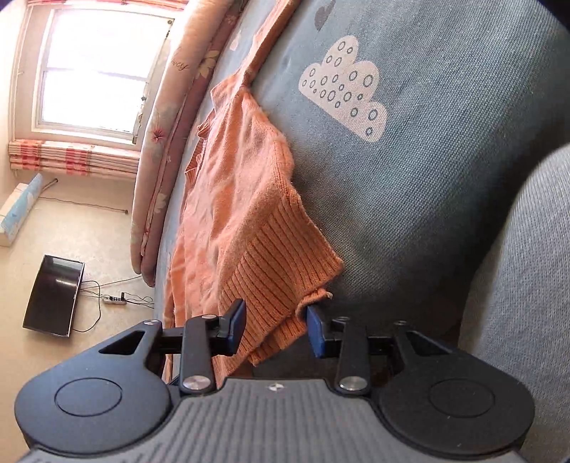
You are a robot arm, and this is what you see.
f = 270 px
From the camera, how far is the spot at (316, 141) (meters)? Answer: 0.191 meters
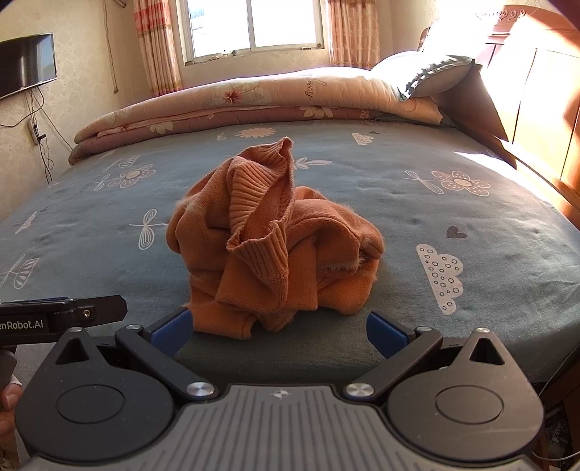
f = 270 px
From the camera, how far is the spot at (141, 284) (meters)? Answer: 0.377 meters
